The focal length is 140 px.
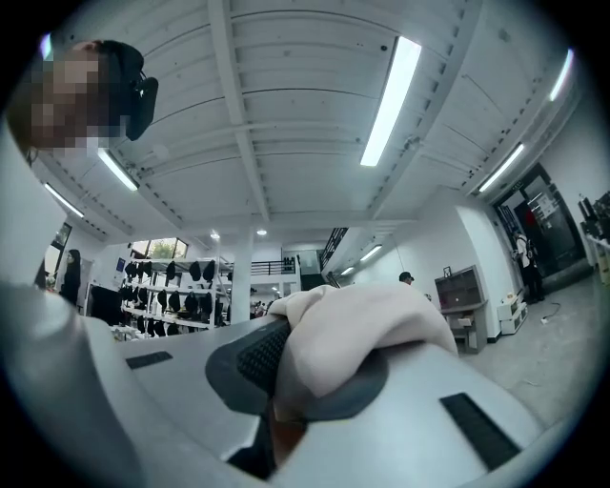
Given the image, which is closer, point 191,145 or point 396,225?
point 191,145

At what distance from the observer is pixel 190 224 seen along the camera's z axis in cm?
254.0

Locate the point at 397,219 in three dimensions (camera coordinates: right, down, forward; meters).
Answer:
(1.955, -0.479, 2.703)

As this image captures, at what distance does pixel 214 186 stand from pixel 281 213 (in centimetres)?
124.0

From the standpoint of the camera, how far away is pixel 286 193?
2.230 m

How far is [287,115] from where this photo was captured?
1167 millimetres

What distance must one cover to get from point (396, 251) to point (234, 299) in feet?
12.947

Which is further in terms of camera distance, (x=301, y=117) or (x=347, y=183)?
(x=347, y=183)

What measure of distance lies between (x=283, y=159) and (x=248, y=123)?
608 millimetres

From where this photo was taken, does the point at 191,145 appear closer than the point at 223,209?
Yes

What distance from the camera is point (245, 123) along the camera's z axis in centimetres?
112.2

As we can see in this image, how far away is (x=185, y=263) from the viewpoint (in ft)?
5.955

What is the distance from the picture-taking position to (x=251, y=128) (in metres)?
1.057

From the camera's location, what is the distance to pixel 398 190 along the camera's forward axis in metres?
2.232

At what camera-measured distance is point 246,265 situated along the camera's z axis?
228.5cm

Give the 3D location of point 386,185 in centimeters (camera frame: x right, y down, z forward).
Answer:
(133.4, -93.3, 208.2)

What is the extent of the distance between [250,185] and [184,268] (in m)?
1.796
